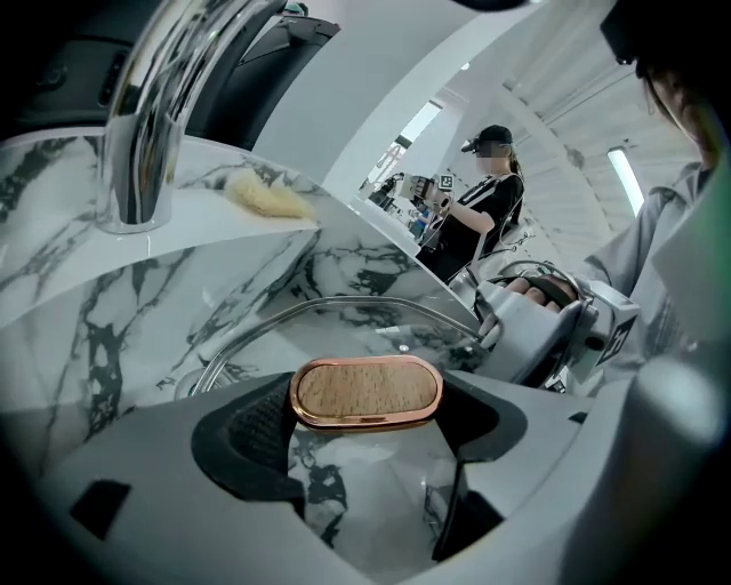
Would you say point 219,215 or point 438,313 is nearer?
point 219,215

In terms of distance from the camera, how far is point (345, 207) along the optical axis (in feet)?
0.700

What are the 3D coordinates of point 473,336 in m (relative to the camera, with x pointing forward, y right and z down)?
(0.230, 0.167, 0.070)

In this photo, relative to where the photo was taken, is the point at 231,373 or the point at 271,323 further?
the point at 271,323

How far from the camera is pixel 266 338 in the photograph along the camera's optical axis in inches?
7.79

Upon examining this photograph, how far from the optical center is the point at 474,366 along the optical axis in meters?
0.247

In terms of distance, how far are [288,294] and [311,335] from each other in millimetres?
81

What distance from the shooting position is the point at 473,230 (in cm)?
70.3

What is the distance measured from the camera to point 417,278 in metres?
0.223

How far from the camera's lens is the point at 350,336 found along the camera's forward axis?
282mm

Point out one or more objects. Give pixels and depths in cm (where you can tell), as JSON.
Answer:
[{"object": "yellow sponge", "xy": [268, 195], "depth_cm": 15.8}, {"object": "chrome faucet", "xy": [150, 127]}, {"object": "clear lid", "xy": [342, 327]}]

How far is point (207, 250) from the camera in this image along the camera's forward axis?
0.084 m

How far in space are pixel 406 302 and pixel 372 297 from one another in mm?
48

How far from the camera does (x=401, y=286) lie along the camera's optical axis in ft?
0.765

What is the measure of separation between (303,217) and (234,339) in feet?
0.553

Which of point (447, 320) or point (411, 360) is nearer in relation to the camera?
point (411, 360)

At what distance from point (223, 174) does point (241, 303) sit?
0.436ft

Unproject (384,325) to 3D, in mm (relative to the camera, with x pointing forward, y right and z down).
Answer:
(263, 34, 54)
